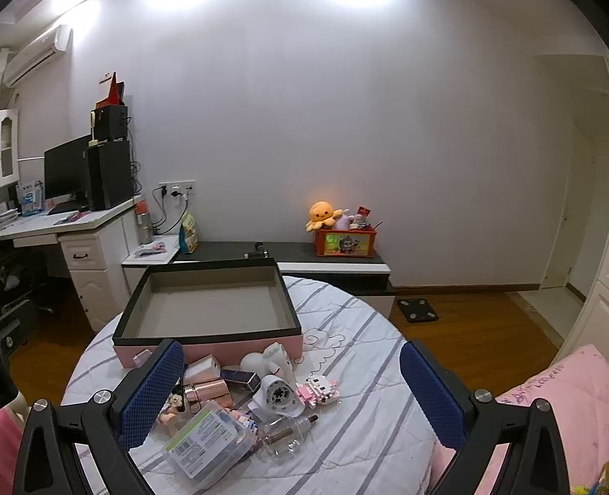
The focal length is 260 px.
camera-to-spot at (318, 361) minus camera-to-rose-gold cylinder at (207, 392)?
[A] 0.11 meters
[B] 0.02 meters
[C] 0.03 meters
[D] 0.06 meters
A
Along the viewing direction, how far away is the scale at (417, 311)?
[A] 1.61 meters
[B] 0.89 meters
A
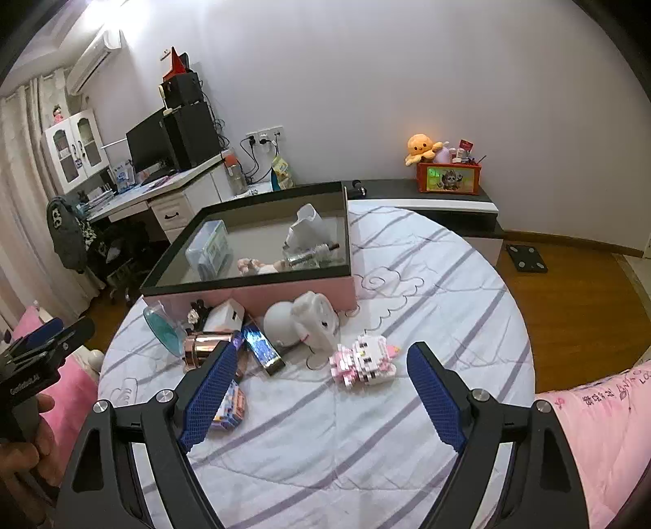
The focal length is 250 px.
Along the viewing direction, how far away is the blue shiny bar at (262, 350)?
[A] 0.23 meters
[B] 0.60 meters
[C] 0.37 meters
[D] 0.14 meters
A
